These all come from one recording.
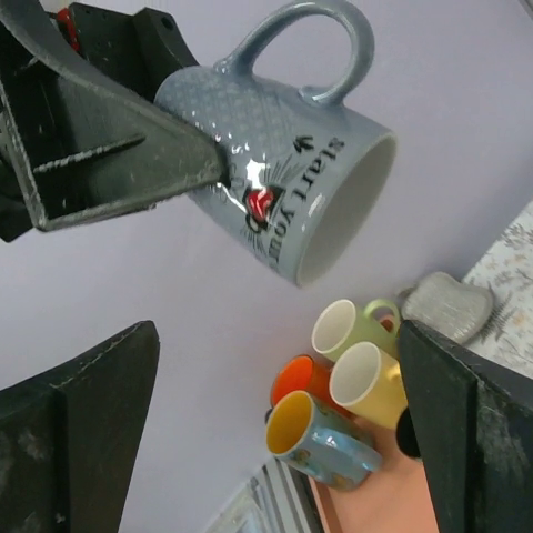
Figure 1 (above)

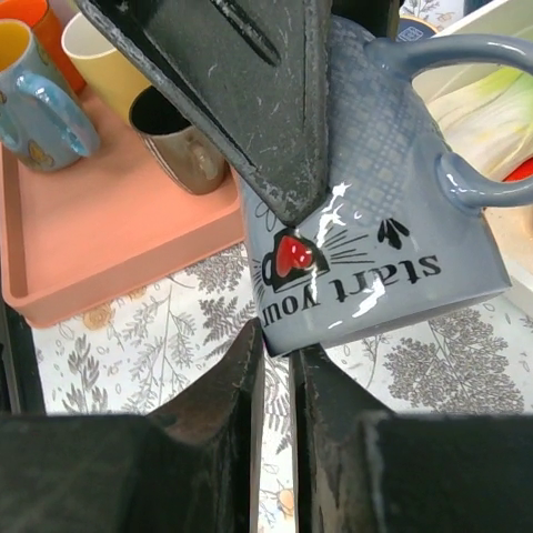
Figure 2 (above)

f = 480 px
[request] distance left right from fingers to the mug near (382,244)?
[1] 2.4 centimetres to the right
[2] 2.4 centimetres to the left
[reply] 1
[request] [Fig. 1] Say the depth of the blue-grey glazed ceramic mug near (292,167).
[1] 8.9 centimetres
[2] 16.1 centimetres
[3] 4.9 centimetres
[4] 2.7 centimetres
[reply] 2
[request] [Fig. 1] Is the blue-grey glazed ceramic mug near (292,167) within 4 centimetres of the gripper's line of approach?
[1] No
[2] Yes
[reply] 2
